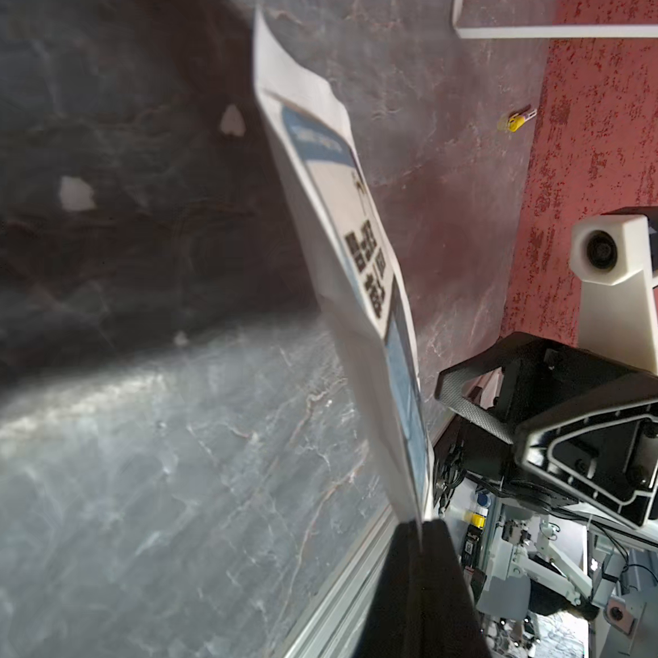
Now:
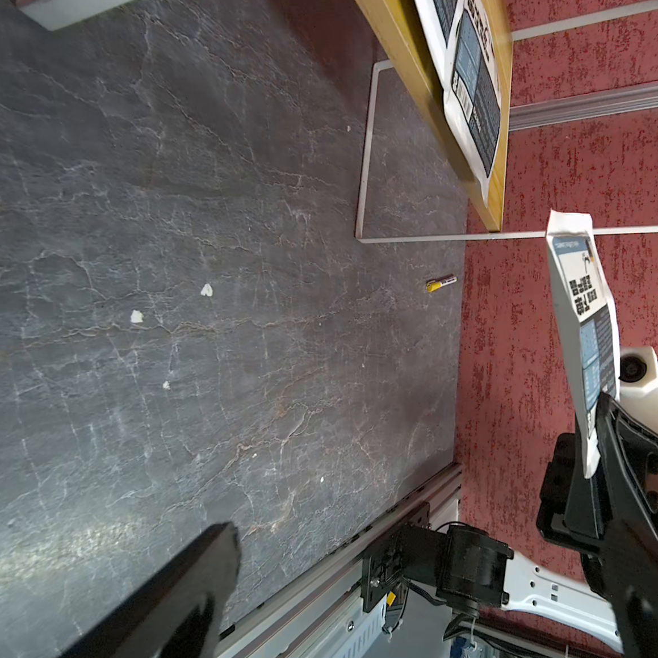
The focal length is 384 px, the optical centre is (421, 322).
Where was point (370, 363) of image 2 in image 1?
[450, 240]
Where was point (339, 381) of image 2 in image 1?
[420, 272]
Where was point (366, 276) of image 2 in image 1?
[457, 103]
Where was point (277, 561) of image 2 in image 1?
[356, 508]
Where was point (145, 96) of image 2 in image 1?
out of view
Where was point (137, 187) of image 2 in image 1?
out of view
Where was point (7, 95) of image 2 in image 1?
out of view
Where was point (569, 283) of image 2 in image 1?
moved
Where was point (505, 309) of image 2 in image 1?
[583, 158]
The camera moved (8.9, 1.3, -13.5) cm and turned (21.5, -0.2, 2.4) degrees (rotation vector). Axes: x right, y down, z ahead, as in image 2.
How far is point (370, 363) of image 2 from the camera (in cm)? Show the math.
Same point in image 1: (450, 240)
Lens distortion: small
Without the rotation = (450, 240) rotated by (-21.5, 0.2, -2.4) degrees = (451, 385)
Parallax in x = 451 − 370 = 81 px
Pixels from centre = 451 − 421 = 30 px
Depth = (focal length × move right − pixels from centre × move ahead) / parallax = (384 × 8.9 − 30 × (-13.5)) / 81 = (3417.6 − (-405)) / 81 = 3822.6 / 81 = 47.2 cm
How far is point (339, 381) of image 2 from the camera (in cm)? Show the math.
Same point in image 1: (420, 272)
Lens distortion: small
Without the rotation = (420, 272) rotated by (-21.5, 0.2, -2.4) degrees = (422, 418)
Parallax in x = 422 − 339 = 83 px
Pixels from centre = 422 − 421 = 1 px
Depth = (focal length × move right − pixels from centre × move ahead) / parallax = (384 × 8.9 − 1 × (-13.5)) / 83 = (3417.6 − (-13.5)) / 83 = 3431.1 / 83 = 41.3 cm
